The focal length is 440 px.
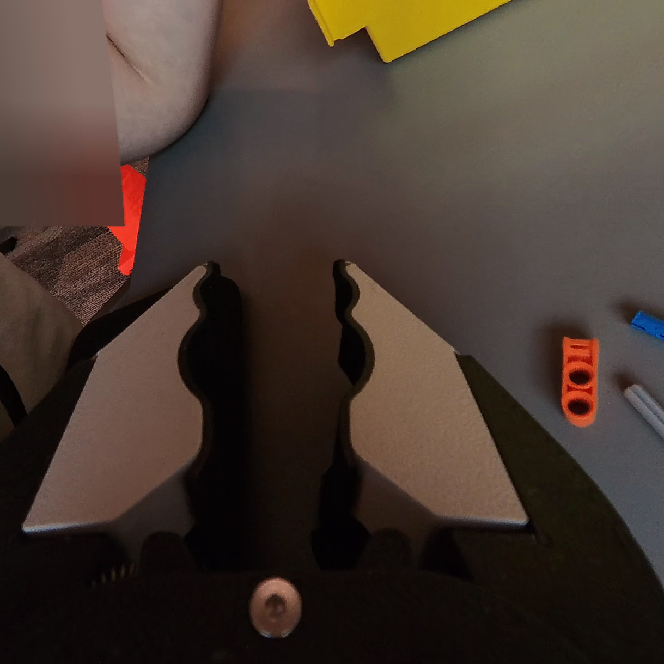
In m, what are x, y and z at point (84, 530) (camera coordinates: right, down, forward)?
(-0.035, 0.028, 0.061)

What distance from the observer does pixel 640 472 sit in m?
0.119

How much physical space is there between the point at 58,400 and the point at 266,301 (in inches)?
4.73

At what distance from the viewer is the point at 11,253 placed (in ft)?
6.494

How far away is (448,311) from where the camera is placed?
0.156m

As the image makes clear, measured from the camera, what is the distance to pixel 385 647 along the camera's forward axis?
0.050 m

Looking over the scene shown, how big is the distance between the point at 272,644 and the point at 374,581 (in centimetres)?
1.4

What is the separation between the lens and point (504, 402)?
0.287ft

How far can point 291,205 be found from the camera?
211mm

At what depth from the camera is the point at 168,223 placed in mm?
252

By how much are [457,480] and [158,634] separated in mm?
46

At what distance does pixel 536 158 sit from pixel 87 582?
0.178 m

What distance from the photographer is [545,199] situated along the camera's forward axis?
15.6 centimetres

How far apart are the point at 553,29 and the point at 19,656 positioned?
0.800 ft

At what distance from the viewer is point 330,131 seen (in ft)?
0.720

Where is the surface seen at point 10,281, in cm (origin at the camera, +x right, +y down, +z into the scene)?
(-16.2, -2.6, 20.2)

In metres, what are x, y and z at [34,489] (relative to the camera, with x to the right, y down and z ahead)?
(-0.046, 0.024, 0.064)
